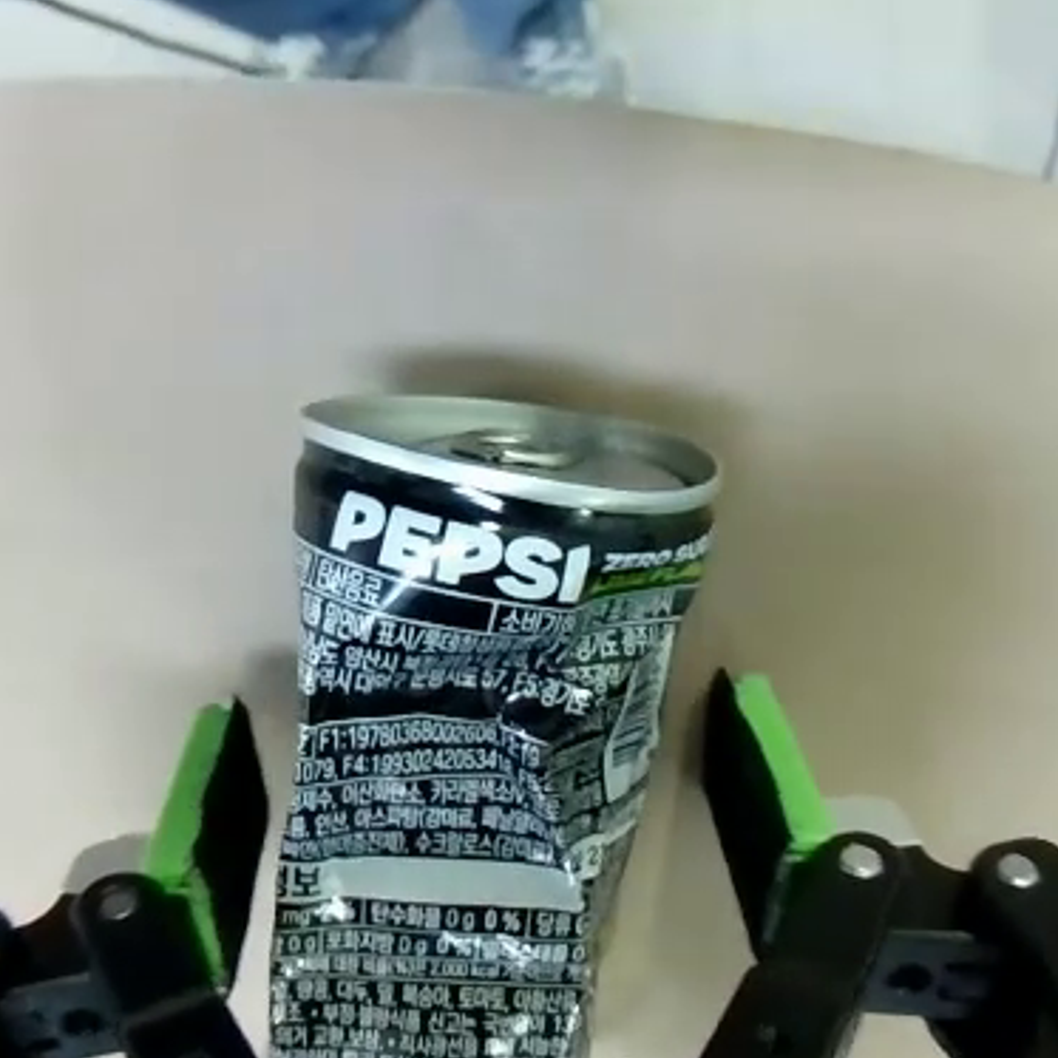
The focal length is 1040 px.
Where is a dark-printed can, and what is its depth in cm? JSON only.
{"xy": [497, 554], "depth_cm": 10.6}
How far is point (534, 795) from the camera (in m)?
0.11
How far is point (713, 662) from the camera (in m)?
0.15
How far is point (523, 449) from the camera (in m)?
0.11
